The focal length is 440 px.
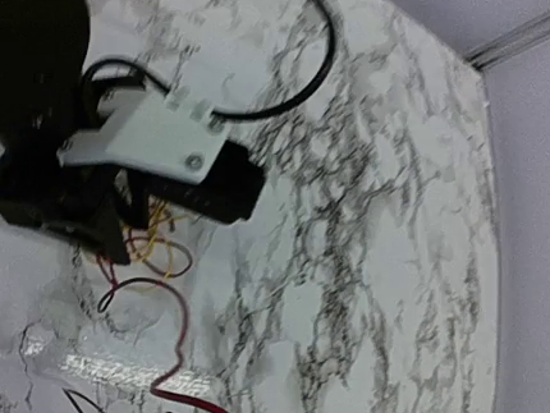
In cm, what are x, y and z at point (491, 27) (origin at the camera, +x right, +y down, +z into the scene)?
(38.0, -31.3, 66.6)

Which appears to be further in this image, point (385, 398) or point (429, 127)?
point (429, 127)

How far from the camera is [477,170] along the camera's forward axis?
1.939 ft

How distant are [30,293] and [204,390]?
14.1cm

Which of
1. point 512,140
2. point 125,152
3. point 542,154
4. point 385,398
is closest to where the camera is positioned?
point 125,152

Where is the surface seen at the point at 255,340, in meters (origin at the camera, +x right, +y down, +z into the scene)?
(-0.015, 0.105, 0.333)

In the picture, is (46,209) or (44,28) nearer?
(44,28)

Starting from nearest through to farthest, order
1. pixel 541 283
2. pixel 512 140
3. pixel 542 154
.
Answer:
pixel 541 283
pixel 542 154
pixel 512 140

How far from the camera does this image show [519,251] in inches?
22.59

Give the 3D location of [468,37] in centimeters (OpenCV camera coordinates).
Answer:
(34.8, -30.3, 70.1)

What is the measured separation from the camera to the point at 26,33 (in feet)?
0.330

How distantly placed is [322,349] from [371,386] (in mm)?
72

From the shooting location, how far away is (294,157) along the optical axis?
0.402 m

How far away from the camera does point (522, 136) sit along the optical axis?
24.55 inches

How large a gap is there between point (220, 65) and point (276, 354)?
0.833 feet

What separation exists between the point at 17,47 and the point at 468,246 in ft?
1.791

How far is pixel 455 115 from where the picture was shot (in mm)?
596

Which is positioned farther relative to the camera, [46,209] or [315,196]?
[315,196]

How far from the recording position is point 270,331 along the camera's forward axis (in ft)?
1.127

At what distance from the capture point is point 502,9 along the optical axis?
624mm

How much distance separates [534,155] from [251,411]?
0.554 meters

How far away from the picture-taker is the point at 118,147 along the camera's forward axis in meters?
0.181

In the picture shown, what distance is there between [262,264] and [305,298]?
0.050 meters
